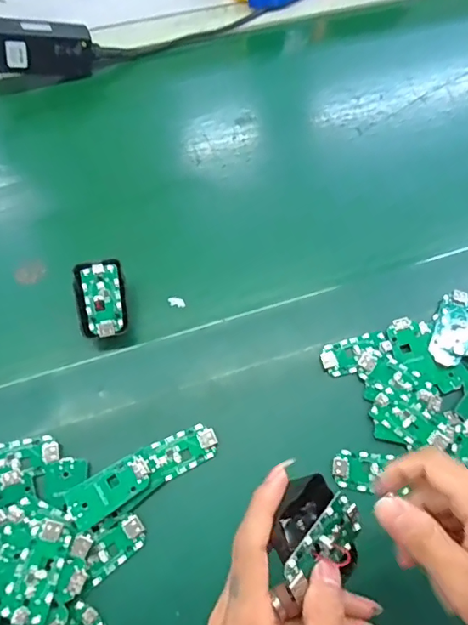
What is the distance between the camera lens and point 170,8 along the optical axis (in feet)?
2.18

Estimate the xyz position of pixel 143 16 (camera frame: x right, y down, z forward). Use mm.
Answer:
(-123, -403, 663)

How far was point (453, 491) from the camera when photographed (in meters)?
0.27

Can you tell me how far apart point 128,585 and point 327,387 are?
0.21m

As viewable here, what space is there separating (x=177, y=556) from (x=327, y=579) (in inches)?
5.76

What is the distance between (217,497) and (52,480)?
130 mm

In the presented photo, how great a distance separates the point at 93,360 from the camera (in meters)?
0.44

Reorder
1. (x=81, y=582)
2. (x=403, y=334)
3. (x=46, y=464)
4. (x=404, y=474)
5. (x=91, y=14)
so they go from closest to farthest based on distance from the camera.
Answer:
(x=404, y=474), (x=81, y=582), (x=46, y=464), (x=403, y=334), (x=91, y=14)

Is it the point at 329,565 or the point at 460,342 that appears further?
the point at 460,342

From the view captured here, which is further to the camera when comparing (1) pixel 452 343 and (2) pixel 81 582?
(1) pixel 452 343

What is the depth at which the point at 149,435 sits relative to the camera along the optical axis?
40.7 cm

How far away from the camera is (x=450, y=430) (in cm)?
39.4

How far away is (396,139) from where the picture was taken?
0.58 metres

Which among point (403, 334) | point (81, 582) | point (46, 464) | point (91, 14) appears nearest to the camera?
point (81, 582)

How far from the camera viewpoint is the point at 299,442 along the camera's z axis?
0.40 metres

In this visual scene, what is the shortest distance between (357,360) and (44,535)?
0.923 ft

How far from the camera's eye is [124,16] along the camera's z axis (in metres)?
0.66

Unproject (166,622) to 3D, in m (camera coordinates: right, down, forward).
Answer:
(-0.049, 0.223, 0.358)

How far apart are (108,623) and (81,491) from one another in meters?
0.09

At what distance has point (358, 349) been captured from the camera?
0.43 meters

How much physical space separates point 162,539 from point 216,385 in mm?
125

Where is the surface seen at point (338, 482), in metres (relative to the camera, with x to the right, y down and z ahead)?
(0.084, 0.136, 0.388)

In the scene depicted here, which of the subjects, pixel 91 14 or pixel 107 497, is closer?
pixel 107 497
